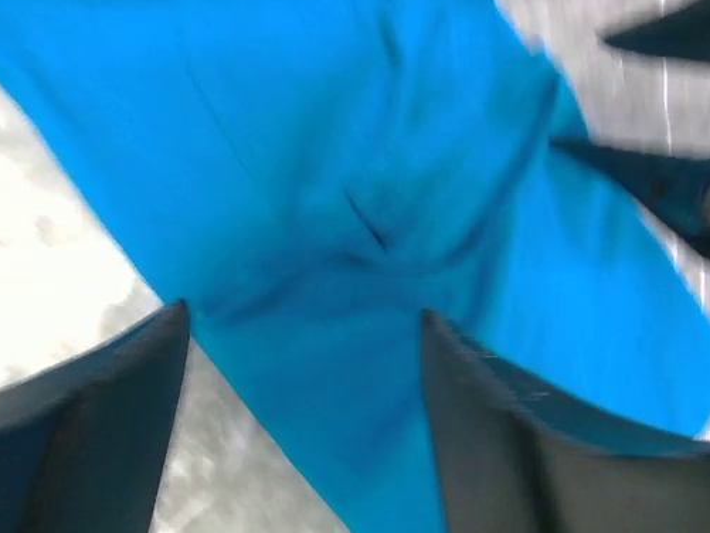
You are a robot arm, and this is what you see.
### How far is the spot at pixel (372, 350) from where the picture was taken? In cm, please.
25.4 cm

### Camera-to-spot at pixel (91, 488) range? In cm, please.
8.4 cm

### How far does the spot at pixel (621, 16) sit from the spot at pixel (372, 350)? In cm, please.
23.9 cm

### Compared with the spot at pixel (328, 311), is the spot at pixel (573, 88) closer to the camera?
no

